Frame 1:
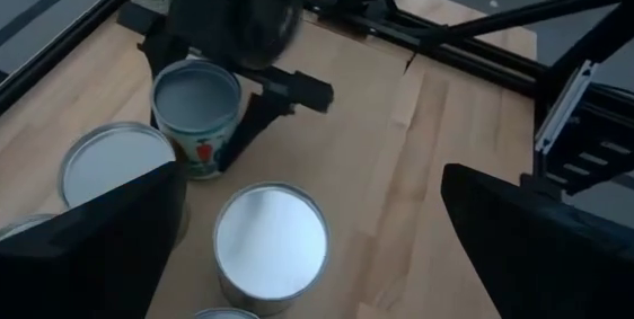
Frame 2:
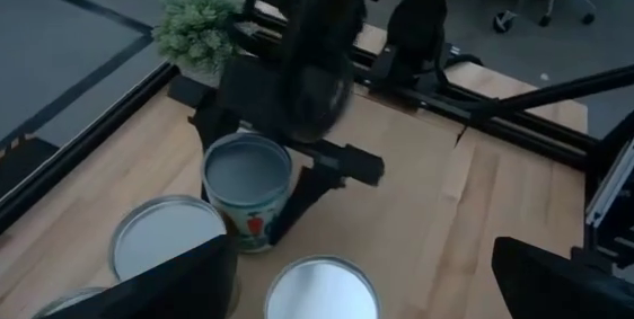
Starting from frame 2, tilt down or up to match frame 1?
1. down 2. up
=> 1. down
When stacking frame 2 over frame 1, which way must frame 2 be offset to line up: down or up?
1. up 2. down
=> 1. up
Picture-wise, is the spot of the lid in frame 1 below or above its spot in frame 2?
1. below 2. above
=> 2. above
